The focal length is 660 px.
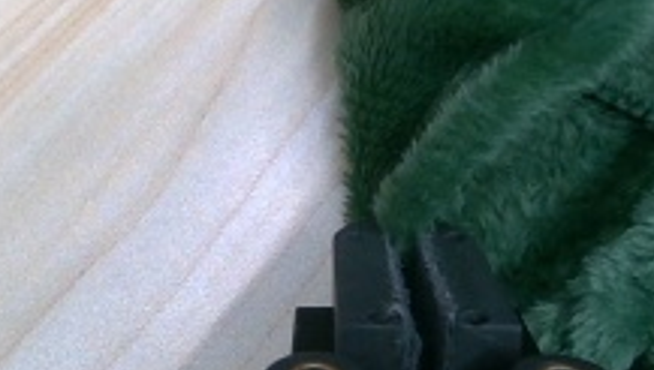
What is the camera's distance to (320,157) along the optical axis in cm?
12.9

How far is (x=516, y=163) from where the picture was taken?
95 mm

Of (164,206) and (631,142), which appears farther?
(164,206)

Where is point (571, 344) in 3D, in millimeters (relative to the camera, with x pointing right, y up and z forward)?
(30, -20, 78)

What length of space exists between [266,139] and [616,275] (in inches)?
2.88

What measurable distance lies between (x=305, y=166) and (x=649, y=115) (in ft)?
0.201

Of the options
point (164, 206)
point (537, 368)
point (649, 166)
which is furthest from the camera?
point (164, 206)

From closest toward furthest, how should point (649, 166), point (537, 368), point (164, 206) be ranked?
point (537, 368)
point (649, 166)
point (164, 206)

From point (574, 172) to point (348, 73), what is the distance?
37 mm

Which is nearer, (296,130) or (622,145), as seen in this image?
(622,145)

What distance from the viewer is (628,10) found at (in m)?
0.082

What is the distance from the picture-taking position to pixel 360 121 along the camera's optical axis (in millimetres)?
105

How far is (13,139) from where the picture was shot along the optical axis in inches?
4.99

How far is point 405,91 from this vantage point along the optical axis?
0.321 ft

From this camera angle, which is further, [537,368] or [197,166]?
[197,166]

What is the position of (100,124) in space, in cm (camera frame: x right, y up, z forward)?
(-4.4, 1.2, 12.9)

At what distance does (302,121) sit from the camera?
0.435 ft

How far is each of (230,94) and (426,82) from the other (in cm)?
5.1

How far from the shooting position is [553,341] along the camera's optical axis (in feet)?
0.261

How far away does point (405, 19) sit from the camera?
0.315ft

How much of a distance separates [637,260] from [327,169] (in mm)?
64

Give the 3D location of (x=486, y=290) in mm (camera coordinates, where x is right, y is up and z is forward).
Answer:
(19, -13, 77)
